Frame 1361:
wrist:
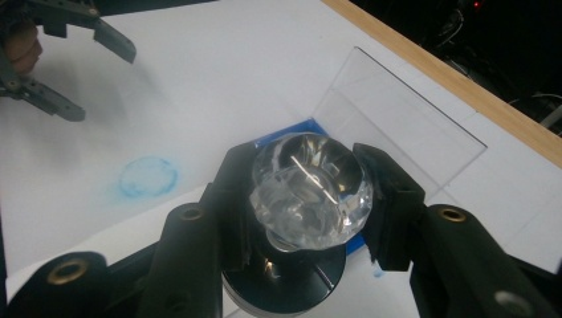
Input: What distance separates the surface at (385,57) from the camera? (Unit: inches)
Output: 17.0 inches
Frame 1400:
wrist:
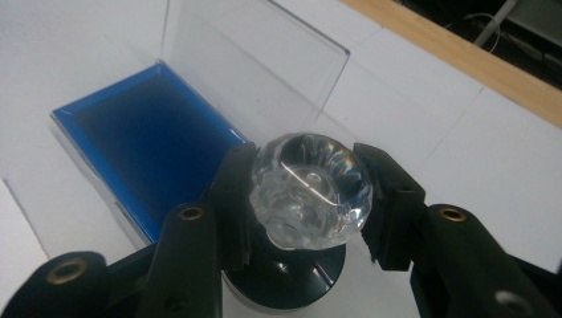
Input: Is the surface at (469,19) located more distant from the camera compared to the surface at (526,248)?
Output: yes
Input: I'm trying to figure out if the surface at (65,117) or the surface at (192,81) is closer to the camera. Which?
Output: the surface at (65,117)
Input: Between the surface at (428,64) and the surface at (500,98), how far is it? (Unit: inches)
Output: 2.9 inches
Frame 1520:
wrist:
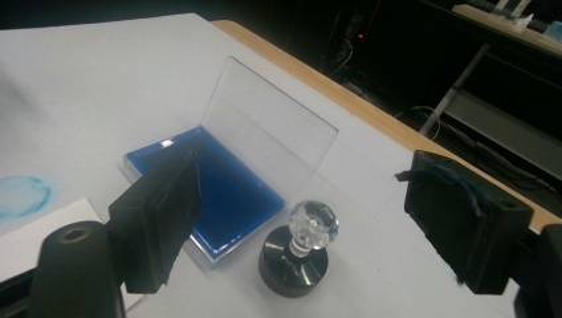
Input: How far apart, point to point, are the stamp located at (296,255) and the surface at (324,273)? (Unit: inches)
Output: 1.1 inches
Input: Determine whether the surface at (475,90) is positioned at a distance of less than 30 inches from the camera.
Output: no
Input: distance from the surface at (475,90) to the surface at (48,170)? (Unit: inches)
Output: 66.7 inches
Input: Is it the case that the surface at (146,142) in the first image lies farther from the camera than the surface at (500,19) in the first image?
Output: no
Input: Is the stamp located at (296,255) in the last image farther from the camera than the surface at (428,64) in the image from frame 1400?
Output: no
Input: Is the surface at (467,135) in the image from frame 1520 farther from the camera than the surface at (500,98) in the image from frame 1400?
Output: yes
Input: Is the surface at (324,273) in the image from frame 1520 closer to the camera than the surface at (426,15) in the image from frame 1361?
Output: yes
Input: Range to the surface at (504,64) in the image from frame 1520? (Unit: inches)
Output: 51.1 inches
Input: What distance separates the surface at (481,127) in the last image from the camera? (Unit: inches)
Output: 58.2 inches
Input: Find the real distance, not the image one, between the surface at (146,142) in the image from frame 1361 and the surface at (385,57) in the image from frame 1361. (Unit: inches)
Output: 13.9 inches
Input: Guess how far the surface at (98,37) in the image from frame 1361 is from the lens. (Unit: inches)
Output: 10.4 inches
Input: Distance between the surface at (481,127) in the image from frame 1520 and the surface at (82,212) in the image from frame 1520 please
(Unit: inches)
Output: 68.8 inches
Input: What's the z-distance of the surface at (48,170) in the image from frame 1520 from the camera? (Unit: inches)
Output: 9.9 inches
